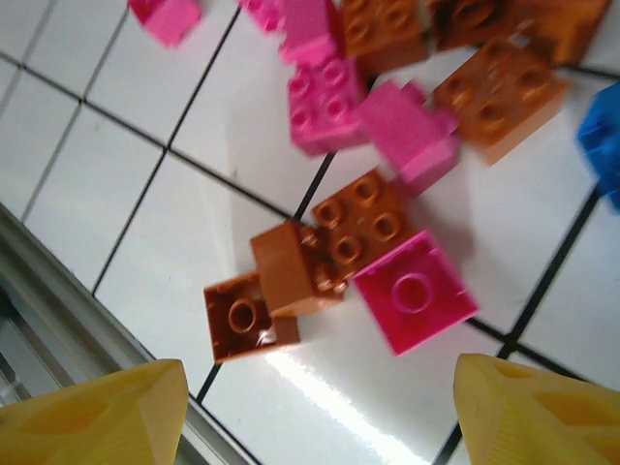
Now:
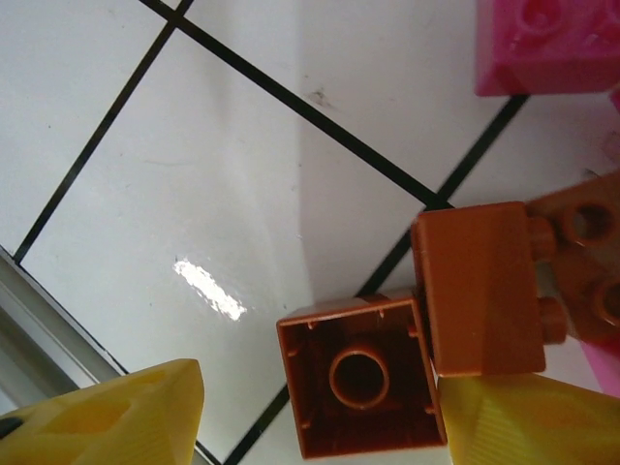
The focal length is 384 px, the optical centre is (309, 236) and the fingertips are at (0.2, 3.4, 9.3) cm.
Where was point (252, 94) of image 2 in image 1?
[206, 181]
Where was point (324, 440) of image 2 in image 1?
[224, 351]
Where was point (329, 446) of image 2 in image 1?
[227, 354]
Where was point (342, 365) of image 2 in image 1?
[234, 310]
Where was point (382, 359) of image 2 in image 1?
[252, 305]
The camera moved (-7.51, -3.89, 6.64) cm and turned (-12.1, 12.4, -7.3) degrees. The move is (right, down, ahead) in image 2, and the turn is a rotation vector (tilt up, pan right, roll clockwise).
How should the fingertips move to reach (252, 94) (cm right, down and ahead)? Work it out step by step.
Same point in image 1: (206, 181)
Lens distortion: small
With the camera's turn undone = (206, 181) rotated by (12.1, -12.4, 7.3) degrees = (115, 64)
Shift in x = 115 - 252 = -137 px
Pixels from centre = 115 - 309 = -194 px
Depth = (focal length × move right - pixels from centre × move ahead) / shift = (384 × (-7.51) - (-194) × 6.64) / (-137) = (-2883.84 - (-1288.16)) / (-137) = -1595.68 / (-137) = 11.6 cm
Right of the camera = (x - centre x) × depth / focal length = (252 - 309) × 11.6 / 384 = -1.7 cm
Down from the camera = (y - centre y) × depth / focal length = (94 - 236) × 11.6 / 384 = -4.3 cm
From the fingertips = (right, down, depth) - fingertips = (-1.7, -4.3, 11.6) - (0.2, 3.4, 9.3) = (-1.9, -7.7, 2.3) cm
Between the fingers? no
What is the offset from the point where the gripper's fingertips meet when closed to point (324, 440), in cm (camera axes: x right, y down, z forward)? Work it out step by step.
Same point in image 1: (224, 351)
Lens distortion: small
With the camera's turn undone = (224, 351) rotated by (12.1, -12.4, 7.3) degrees = (126, 255)
Shift in x = 126 - 324 = -198 px
Pixels from centre = 126 - 309 = -183 px
Depth = (focal length × move right - pixels from centre × move ahead) / shift = (384 × (-7.51) - (-183) × 6.64) / (-198) = (-2883.84 - (-1215.12)) / (-198) = -1668.72 / (-198) = 8.4 cm
Right of the camera = (x - centre x) × depth / focal length = (324 - 309) × 8.4 / 384 = 0.3 cm
Down from the camera = (y - centre y) × depth / focal length = (440 - 236) × 8.4 / 384 = 4.5 cm
From the fingertips = (right, down, depth) - fingertips = (0.3, 4.5, 8.4) - (0.2, 3.4, 9.3) = (0.1, 1.1, -0.9) cm
Between the fingers? yes
